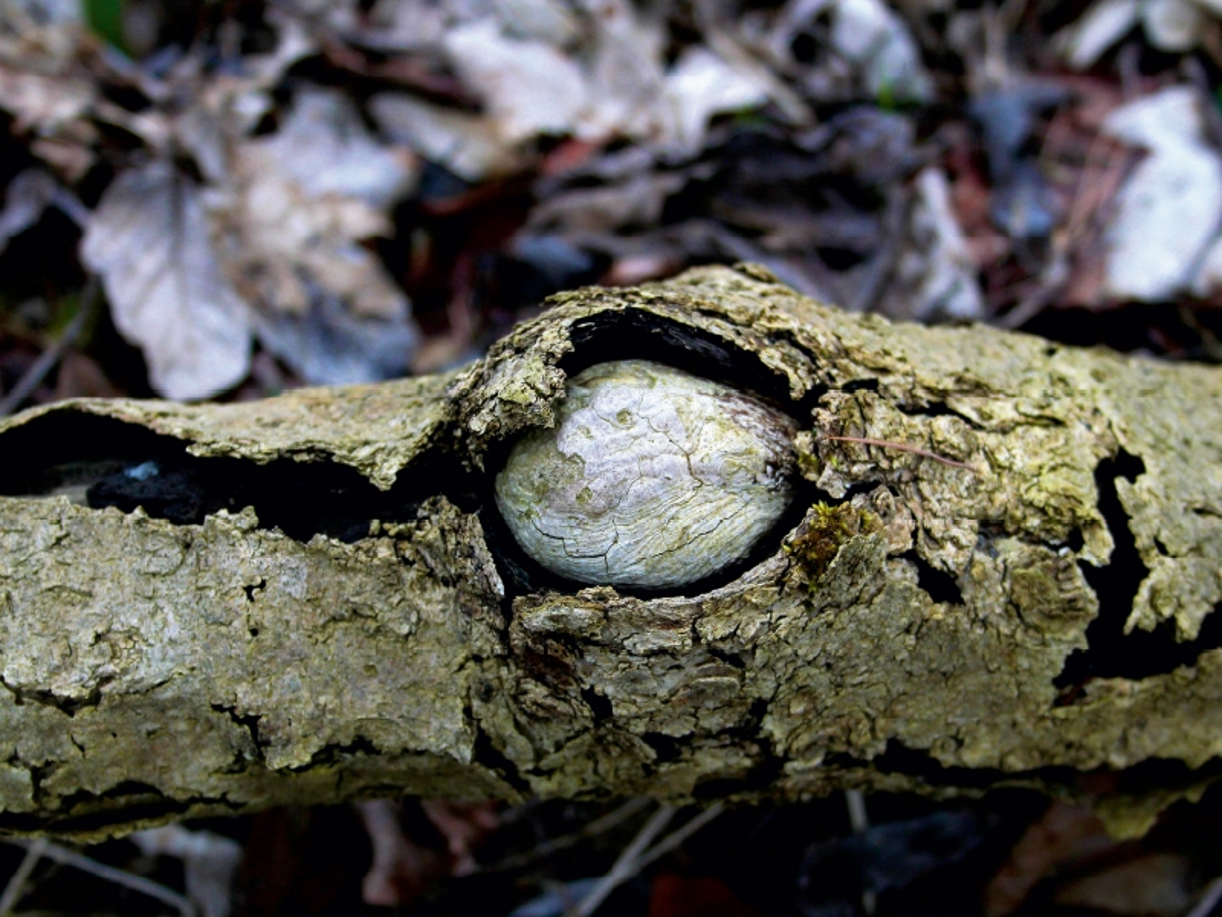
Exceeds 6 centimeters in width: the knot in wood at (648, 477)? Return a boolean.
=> false
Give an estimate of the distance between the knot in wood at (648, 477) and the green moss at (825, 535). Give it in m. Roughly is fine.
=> approximately 0.02 meters
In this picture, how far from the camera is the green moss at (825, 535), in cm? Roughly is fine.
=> approximately 15 centimeters
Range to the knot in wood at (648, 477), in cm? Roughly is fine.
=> approximately 15 centimeters
